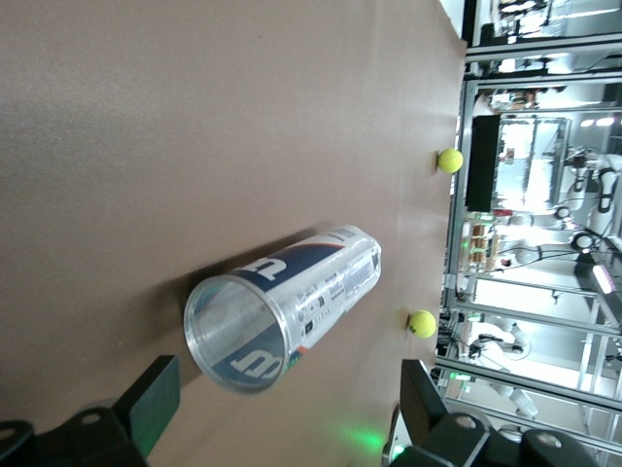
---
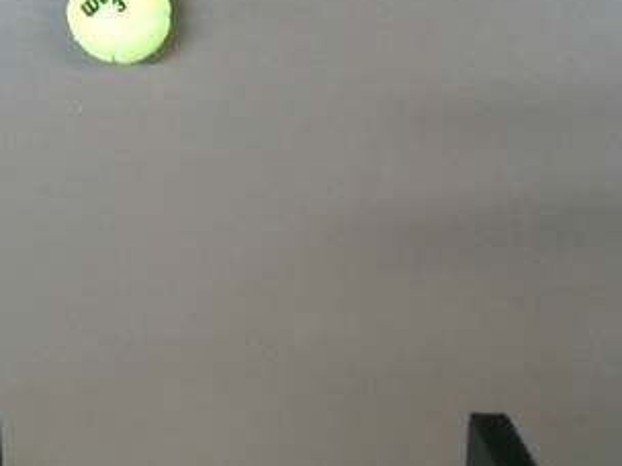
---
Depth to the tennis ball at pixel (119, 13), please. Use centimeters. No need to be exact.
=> 50 centimetres.
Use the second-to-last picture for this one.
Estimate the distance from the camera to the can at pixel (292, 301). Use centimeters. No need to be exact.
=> 24 centimetres.
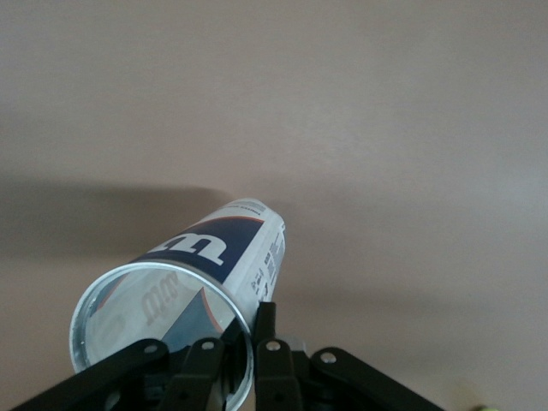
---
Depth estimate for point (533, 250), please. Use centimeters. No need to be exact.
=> 56 centimetres.
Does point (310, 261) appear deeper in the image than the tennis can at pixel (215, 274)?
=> Yes.
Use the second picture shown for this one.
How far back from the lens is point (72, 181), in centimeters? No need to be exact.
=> 58 centimetres.
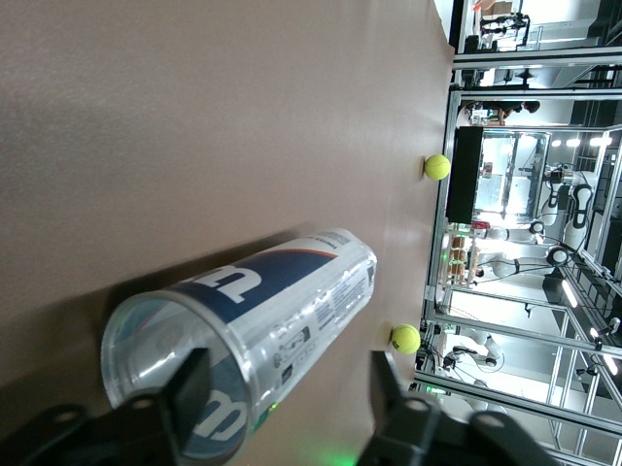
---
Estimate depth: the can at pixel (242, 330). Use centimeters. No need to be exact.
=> 15 centimetres.
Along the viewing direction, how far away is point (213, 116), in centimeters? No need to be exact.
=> 21 centimetres.
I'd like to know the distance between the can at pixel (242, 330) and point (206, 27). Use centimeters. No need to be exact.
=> 15 centimetres.
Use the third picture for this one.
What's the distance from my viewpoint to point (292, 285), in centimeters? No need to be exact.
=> 42 centimetres.
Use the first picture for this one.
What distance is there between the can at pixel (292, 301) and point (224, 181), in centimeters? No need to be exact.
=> 10 centimetres.
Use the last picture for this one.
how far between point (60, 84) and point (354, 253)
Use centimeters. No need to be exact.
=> 19 centimetres.
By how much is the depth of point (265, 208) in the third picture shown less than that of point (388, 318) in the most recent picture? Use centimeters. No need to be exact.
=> 52 centimetres.
